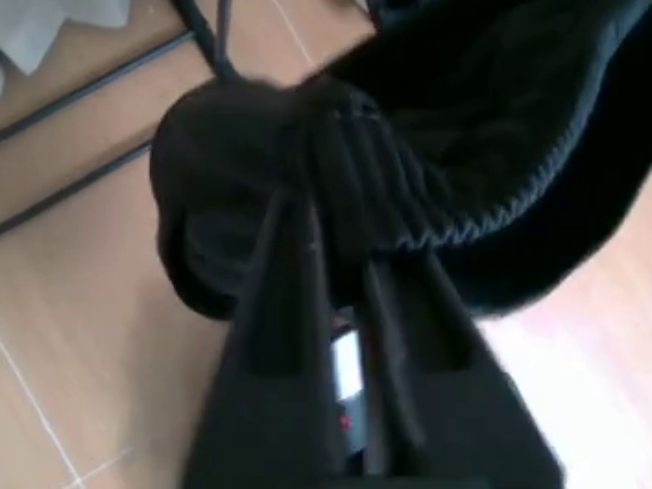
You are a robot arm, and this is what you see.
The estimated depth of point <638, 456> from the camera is 137 cm.
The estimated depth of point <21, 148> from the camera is 116 cm.
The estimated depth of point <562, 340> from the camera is 137 cm.
